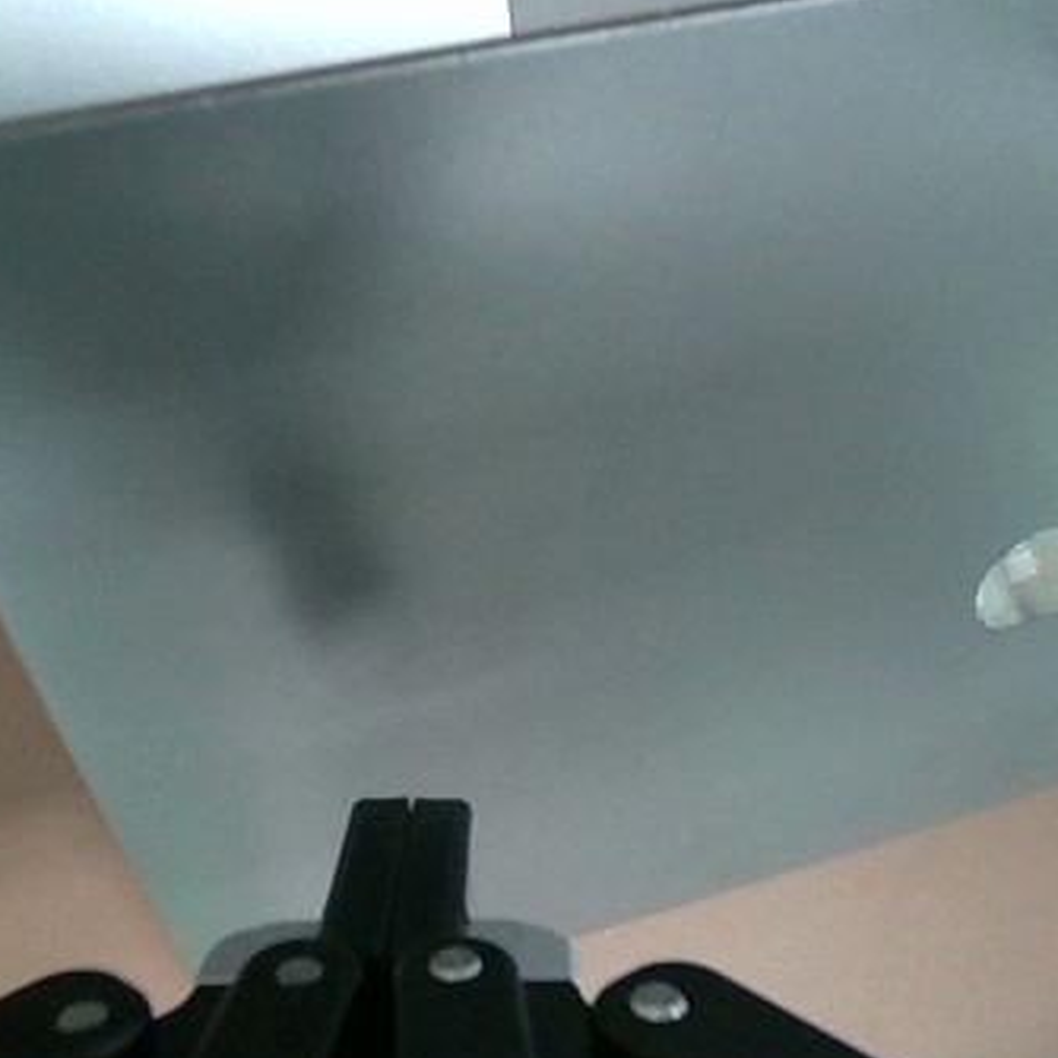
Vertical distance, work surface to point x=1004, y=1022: 0.00 m.
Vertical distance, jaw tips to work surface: 0.07 m.
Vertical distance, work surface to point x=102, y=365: 0.02 m.
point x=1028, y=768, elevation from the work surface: 0.00 m.
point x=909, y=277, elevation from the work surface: 0.02 m.
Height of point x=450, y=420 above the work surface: 0.02 m.
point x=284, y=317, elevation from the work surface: 0.02 m.
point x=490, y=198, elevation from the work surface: 0.02 m.
